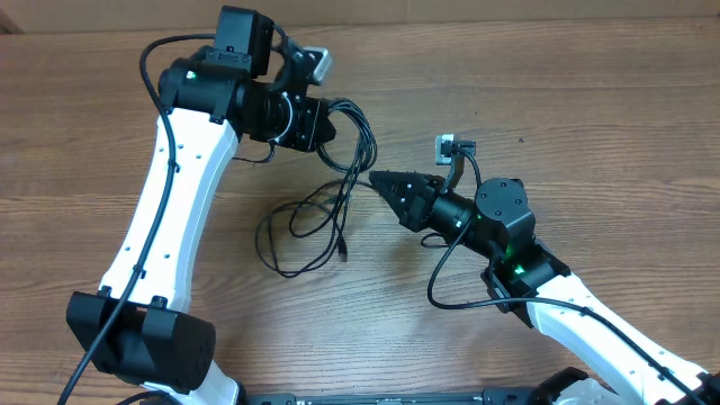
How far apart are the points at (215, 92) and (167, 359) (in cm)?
23.8
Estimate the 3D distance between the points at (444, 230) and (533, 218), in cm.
13.0
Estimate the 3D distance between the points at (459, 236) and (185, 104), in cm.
36.8
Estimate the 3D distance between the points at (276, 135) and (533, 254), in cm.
34.2
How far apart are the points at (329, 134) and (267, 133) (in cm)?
12.9
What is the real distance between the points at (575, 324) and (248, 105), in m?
0.397
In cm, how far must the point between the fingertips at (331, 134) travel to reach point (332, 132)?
0.6
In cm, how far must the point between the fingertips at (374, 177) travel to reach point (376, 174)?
0.8
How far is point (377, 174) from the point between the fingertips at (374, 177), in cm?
0.9
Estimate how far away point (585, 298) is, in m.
0.545
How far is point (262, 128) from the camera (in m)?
0.594
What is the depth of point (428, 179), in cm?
67.2
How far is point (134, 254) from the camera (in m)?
0.426
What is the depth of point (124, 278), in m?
0.419
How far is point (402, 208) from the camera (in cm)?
68.7
